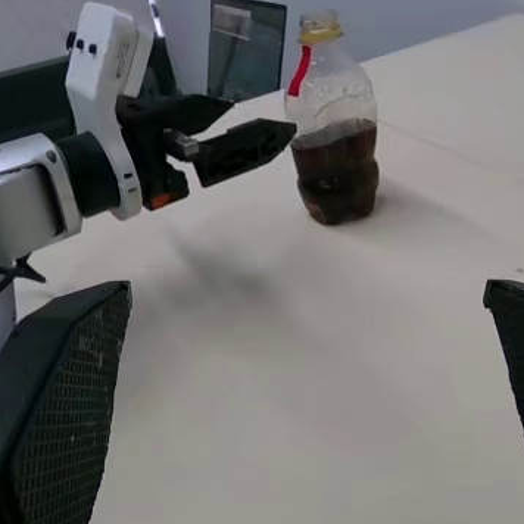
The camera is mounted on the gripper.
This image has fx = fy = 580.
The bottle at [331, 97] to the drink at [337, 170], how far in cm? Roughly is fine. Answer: 5 centimetres
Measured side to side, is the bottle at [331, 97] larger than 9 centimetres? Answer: no
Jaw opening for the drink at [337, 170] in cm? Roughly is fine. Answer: 6 centimetres
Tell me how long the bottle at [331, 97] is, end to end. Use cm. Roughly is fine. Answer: 15 centimetres
